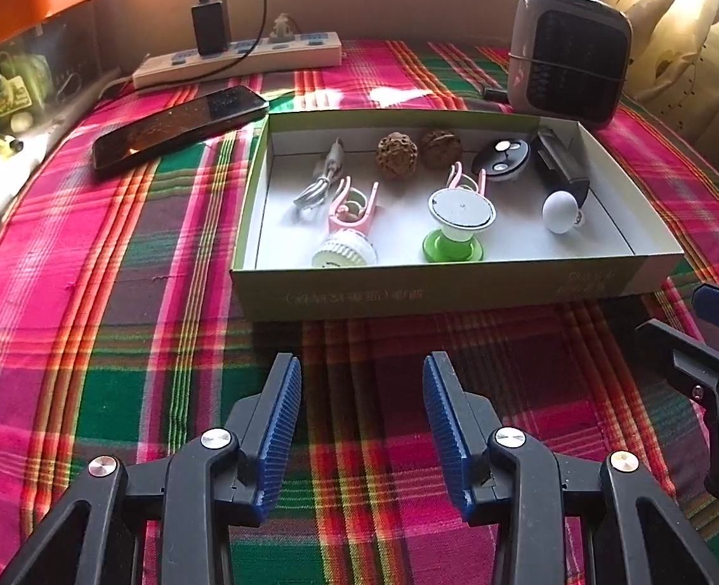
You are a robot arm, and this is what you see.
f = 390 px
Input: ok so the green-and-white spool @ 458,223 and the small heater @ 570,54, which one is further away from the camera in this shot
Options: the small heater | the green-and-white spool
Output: the small heater
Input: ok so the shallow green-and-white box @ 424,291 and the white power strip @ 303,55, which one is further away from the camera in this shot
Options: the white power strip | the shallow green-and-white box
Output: the white power strip
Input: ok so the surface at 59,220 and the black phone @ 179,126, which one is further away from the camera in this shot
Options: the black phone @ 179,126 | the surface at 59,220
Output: the black phone @ 179,126
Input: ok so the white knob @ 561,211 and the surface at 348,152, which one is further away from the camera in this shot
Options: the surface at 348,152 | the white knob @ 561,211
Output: the surface at 348,152
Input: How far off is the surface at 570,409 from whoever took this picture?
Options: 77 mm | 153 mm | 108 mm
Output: 153 mm
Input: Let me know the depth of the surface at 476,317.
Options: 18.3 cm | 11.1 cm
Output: 18.3 cm
